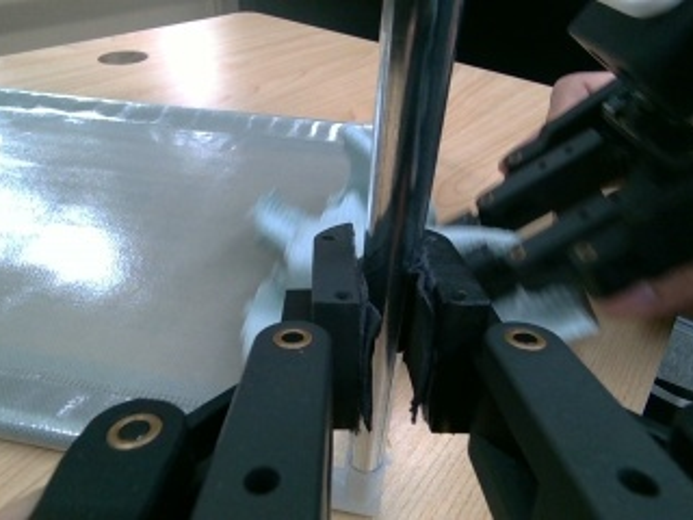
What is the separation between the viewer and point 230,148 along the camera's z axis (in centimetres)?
32.2

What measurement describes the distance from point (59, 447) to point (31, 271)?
10.0 centimetres

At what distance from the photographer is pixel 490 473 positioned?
73mm

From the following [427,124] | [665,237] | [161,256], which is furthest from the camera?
[161,256]

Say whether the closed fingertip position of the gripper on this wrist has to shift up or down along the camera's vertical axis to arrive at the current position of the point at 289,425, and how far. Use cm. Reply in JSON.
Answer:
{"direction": "down", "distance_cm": 1.8}

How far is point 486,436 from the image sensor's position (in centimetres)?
7.7

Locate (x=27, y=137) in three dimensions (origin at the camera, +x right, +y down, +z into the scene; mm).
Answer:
(-225, -86, 321)

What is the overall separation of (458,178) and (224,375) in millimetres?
201

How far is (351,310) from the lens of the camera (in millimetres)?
77

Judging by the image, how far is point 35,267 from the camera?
0.711 ft

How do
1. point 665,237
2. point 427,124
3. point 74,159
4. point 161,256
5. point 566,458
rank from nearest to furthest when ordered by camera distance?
point 566,458 < point 427,124 < point 665,237 < point 161,256 < point 74,159

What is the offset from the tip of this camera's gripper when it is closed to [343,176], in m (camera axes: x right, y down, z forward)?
(-0.008, -0.055, 0.188)

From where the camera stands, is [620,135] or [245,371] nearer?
[245,371]

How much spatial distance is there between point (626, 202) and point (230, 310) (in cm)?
15.2

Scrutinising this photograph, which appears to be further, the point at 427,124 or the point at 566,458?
the point at 427,124

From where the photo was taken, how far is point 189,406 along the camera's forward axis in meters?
0.165

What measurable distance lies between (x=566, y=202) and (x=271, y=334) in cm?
14.5

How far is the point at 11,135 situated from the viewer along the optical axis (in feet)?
1.057

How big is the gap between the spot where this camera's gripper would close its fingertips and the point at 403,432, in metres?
0.078

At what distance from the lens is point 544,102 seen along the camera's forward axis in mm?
432

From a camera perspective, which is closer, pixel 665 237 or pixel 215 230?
pixel 665 237

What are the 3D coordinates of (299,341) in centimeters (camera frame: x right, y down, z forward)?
(-0.7, 1.3, 7.4)

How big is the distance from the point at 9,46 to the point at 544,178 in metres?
1.686

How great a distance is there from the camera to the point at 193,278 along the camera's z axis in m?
0.218

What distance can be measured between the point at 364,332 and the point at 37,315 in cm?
17.3

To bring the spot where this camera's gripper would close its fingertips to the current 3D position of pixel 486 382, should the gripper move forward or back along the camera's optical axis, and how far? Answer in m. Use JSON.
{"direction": "back", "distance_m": 0.037}

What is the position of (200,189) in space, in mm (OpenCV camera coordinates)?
(-88, -42, 280)
